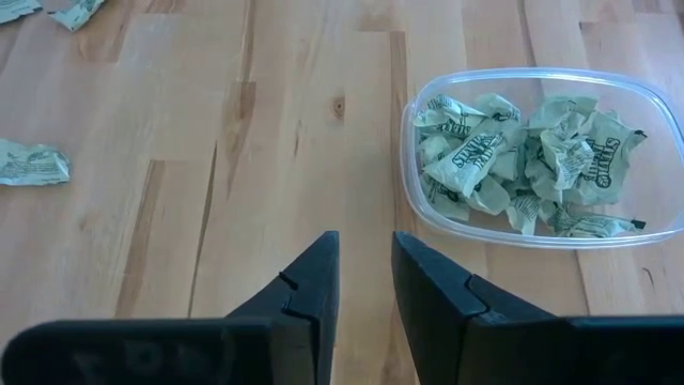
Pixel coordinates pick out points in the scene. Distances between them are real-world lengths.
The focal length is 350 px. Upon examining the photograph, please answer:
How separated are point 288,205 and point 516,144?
13.8 centimetres

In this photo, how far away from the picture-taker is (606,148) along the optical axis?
0.199 m

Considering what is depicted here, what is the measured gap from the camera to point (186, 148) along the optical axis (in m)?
0.237

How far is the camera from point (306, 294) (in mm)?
67

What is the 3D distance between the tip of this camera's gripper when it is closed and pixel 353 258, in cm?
10.3

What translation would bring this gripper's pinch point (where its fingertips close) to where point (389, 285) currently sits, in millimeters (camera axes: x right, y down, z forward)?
(18, 36, 95)

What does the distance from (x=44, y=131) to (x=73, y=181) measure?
49 millimetres

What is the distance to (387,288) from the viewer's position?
204 millimetres

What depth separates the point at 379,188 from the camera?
224 millimetres

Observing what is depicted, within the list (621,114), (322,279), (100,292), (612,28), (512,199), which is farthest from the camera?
(612,28)

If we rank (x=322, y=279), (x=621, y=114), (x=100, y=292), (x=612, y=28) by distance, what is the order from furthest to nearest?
(x=612, y=28)
(x=621, y=114)
(x=100, y=292)
(x=322, y=279)

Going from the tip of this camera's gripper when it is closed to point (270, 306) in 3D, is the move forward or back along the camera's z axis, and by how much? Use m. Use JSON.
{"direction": "back", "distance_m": 0.047}

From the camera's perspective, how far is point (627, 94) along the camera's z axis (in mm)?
240

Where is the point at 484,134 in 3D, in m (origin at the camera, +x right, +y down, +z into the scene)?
(0.082, -0.033, 0.196)

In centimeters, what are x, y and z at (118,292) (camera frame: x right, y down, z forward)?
(-13.3, 6.0, 20.7)

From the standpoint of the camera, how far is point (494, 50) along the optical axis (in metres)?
0.256

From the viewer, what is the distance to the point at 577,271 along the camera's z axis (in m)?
0.203

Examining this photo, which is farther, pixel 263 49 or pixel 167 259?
pixel 263 49

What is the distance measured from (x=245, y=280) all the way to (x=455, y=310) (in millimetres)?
168

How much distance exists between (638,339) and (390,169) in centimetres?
19.5

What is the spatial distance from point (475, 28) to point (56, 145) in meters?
0.316

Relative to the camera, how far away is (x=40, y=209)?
226 millimetres

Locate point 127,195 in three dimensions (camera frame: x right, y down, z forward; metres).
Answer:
(-0.140, 0.002, 0.227)

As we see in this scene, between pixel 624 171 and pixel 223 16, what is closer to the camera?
pixel 624 171

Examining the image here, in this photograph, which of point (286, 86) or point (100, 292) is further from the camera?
point (286, 86)

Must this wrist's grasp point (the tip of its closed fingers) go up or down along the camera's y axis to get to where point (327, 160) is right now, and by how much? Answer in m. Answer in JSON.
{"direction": "up", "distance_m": 0.039}

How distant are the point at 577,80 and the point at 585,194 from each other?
0.067 m
